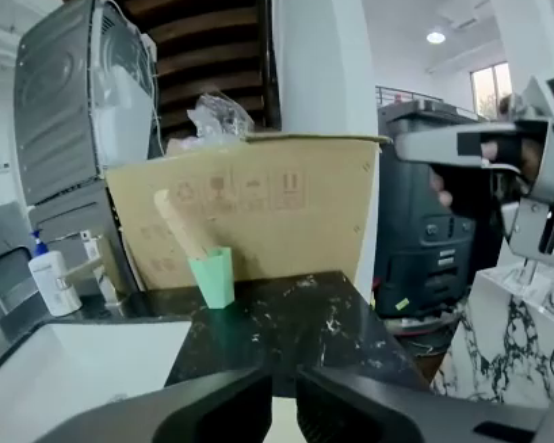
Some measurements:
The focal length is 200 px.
Check whether pixel column 369, row 308 lies at a greater depth than pixel column 389, row 270.
A: No
B: Yes
A
So how far is pixel column 369, row 308 from pixel column 331, row 217?
A: 86.9 centimeters
B: 190.8 centimeters
C: 18.1 centimeters
D: 39.6 centimeters
C
Estimate depth: pixel column 130, row 266.
A: 40.1 centimeters
B: 12.5 centimeters
C: 72.0 centimeters
D: 22.3 centimeters
A
Not the pixel distance, the real one: how far is pixel column 389, row 270 from pixel column 310, row 176?
A: 176.4 centimeters
B: 107.9 centimeters
C: 65.9 centimeters
D: 288.5 centimeters
C
